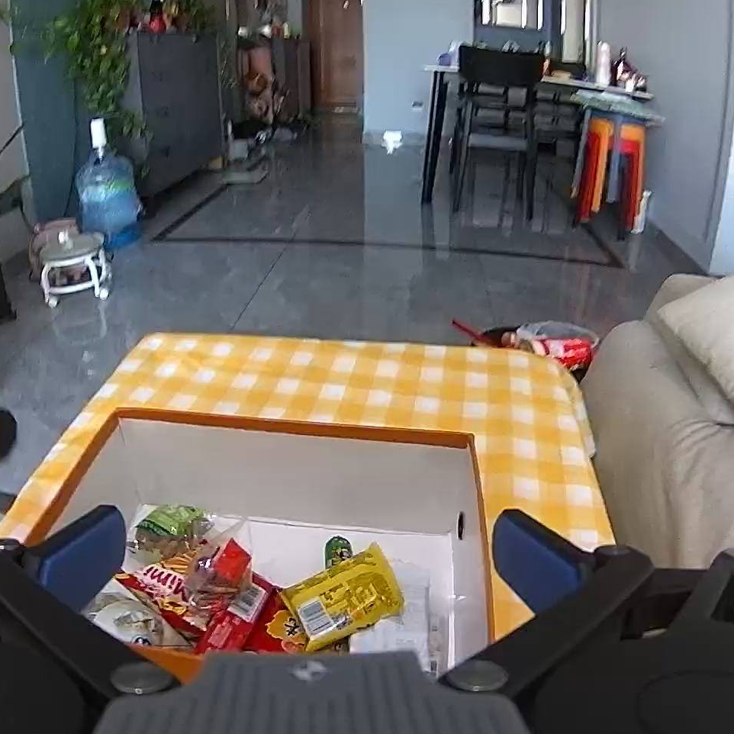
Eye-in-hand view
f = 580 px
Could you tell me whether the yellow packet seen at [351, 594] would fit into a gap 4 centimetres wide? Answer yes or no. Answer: no
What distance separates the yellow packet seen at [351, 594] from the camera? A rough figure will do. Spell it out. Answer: thirty-eight centimetres
